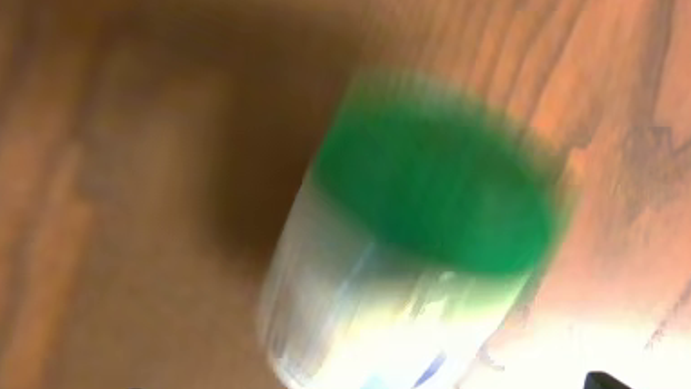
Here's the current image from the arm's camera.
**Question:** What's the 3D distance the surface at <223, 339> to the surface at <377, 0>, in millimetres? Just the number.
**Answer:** 146

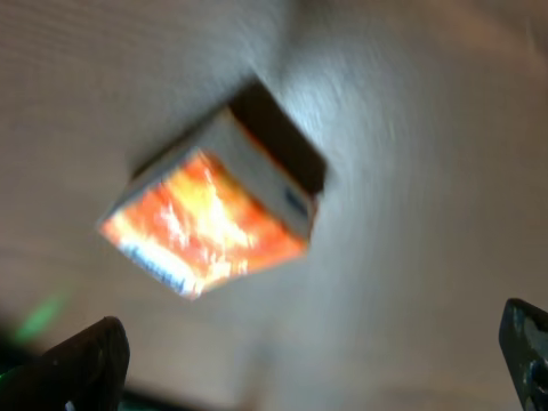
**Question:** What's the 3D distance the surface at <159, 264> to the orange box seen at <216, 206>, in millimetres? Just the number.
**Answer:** 44

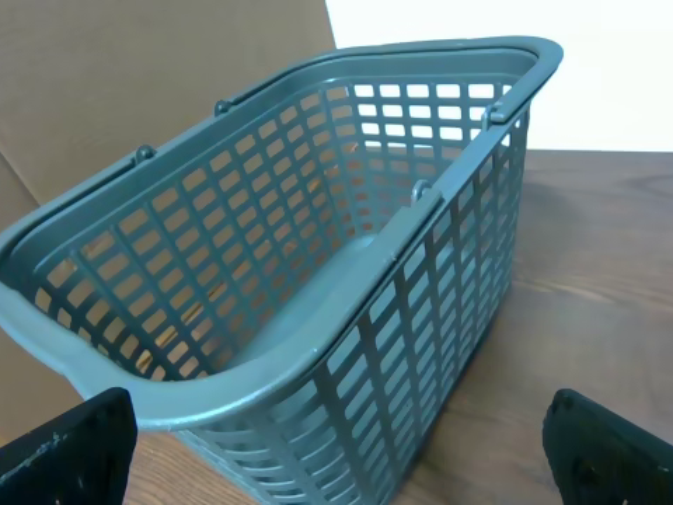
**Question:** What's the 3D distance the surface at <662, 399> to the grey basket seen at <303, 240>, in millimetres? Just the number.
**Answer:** 414

